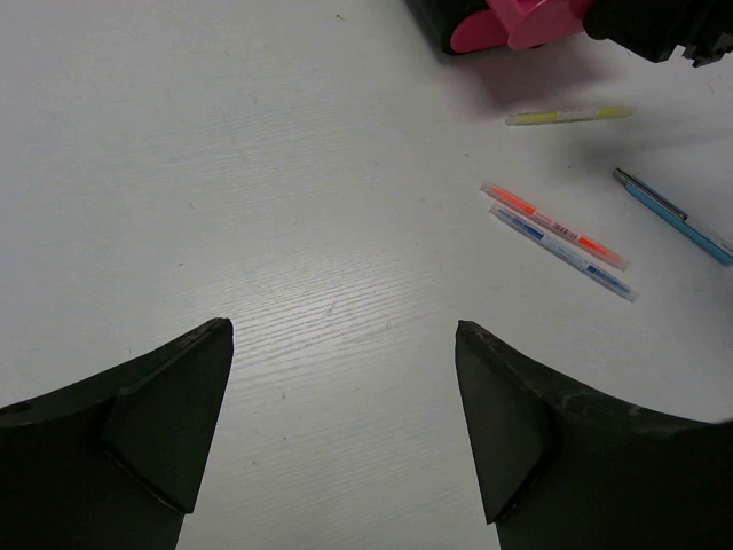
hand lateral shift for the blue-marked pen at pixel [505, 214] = Right 0.139 meters
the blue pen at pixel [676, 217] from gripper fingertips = 0.432 meters
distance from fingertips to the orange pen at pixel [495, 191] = 0.316 meters
